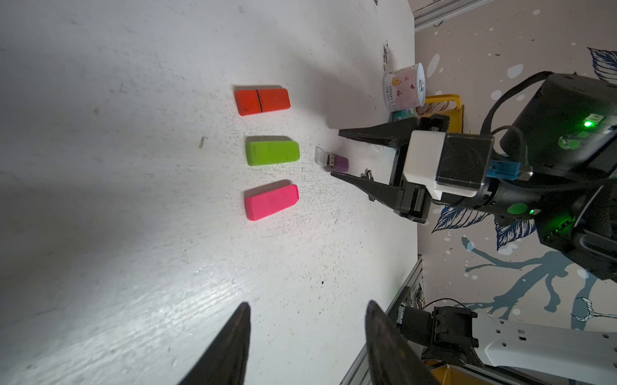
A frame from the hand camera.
In the gripper's forward direction, the gap from the tips to the small pink cover at pixel (266, 203) measures 0.09 metres.
The sideways and vertical offset from the gripper's axis to the green cover at pixel (264, 153) is 0.03 metres to the left and 0.03 metres up.
The side-to-side move that centers the gripper on the small pink cover at pixel (266, 203) is 0.03 metres to the left.
For the fingertips to be even with the green cover at pixel (264, 153), the arm must advance 0.11 metres.
